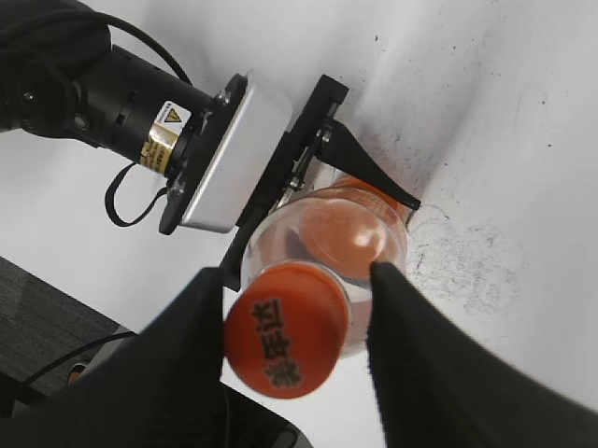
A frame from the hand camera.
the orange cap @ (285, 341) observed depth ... 10.1 cm
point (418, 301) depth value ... 9.7 cm
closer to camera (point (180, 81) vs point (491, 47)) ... point (180, 81)
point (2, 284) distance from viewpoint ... 134.4 cm
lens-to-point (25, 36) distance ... 21.1 cm
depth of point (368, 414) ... 35.2 cm
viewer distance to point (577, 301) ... 30.6 cm
